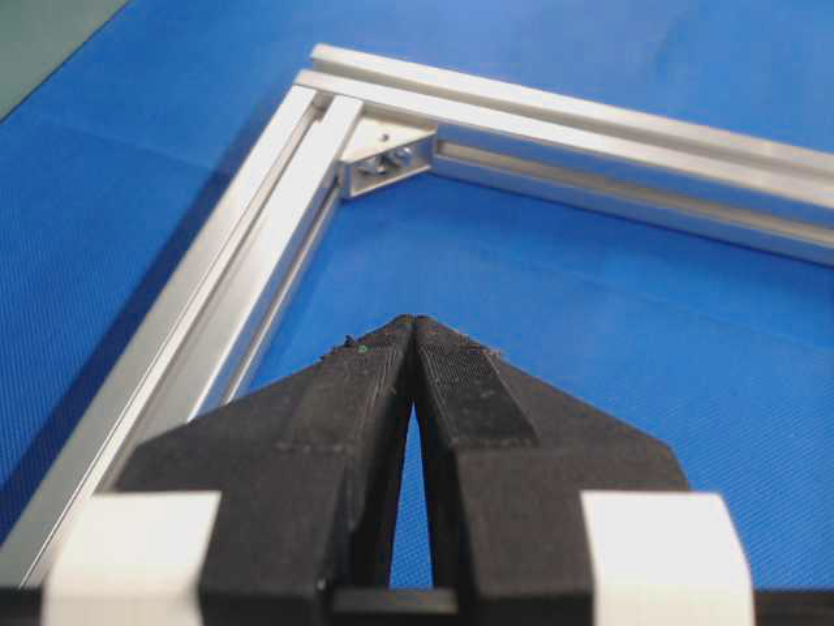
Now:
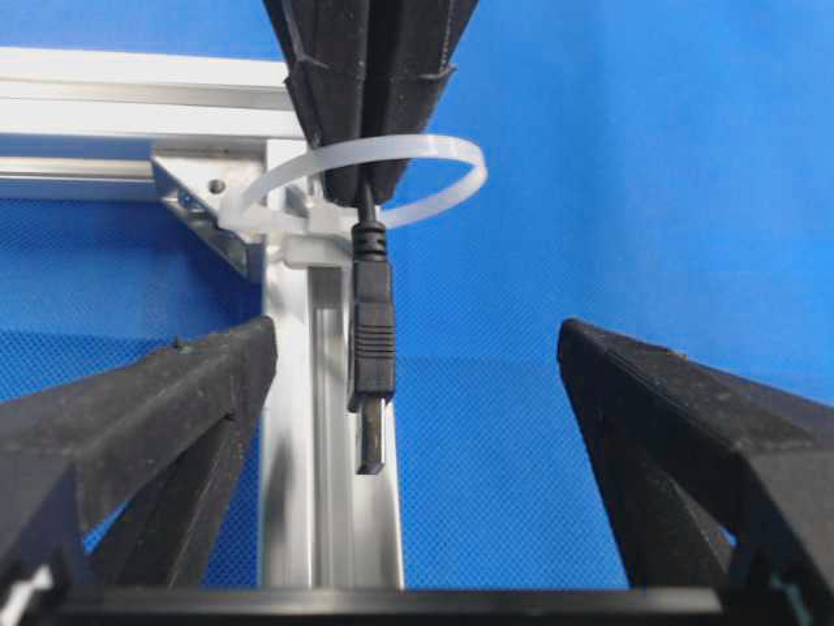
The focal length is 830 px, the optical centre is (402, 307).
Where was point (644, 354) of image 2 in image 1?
on the gripper
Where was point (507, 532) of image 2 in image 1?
out of view
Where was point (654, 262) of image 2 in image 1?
out of view
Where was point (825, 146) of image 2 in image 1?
out of view
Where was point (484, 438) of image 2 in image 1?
out of view
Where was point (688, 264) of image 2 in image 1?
out of view
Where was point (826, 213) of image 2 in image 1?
out of view
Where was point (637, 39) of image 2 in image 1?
out of view
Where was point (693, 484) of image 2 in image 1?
on the gripper
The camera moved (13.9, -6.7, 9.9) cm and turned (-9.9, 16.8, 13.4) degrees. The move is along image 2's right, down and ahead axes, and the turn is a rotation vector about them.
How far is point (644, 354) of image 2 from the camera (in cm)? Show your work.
In image 1: it moves with the camera, so can't triangulate
Depth by eye: about 12.6 cm
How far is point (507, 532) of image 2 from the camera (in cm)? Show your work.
In image 1: out of view, so can't triangulate
Depth by eye: about 20.3 cm
